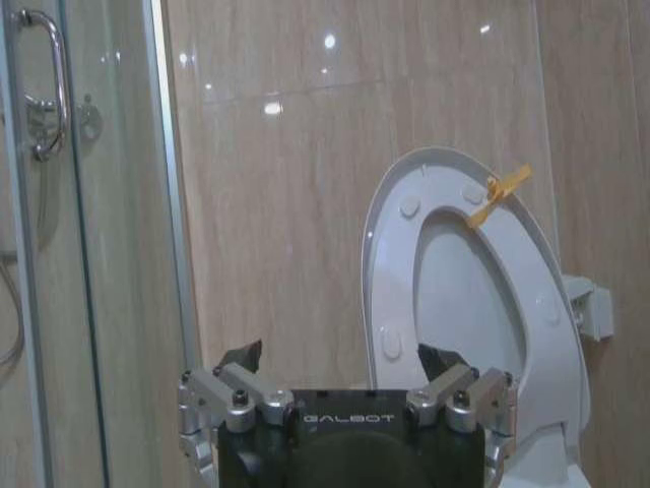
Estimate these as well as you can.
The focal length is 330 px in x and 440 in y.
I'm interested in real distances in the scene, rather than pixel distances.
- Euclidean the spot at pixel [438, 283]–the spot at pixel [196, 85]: 743mm
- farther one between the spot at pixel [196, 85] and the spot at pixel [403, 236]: The spot at pixel [196, 85]
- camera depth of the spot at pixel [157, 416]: 723mm
